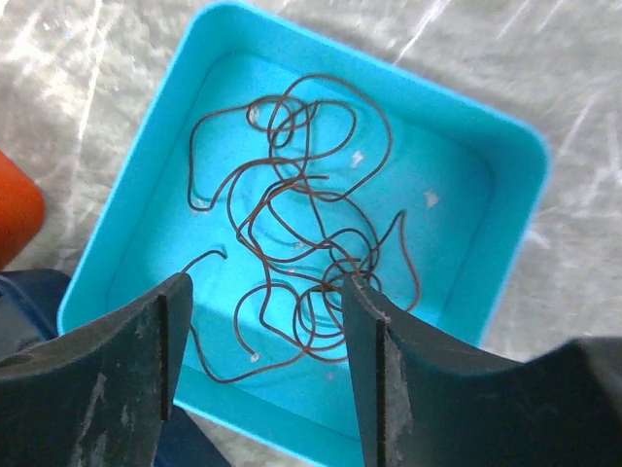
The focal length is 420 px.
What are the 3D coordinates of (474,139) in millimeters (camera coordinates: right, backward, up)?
(90, -239, 52)

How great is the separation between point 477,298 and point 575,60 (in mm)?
169

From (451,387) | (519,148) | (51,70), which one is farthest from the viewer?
(51,70)

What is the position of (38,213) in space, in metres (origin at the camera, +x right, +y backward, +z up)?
(-0.158, -0.233, 0.012)

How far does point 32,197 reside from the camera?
0.228 metres

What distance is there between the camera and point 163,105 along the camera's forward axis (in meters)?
0.200

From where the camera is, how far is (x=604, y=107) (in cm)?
26.8

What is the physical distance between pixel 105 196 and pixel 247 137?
0.091 metres

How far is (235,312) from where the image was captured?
237 millimetres

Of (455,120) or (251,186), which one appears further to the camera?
(251,186)

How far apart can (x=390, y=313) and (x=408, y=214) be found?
0.158m

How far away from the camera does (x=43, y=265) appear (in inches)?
9.38

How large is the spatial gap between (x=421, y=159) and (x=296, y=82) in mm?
86

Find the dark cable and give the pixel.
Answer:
[303, 209]

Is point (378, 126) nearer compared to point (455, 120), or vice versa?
point (455, 120)

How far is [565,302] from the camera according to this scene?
0.856 feet

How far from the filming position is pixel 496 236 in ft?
0.737

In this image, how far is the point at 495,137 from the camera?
0.224 meters
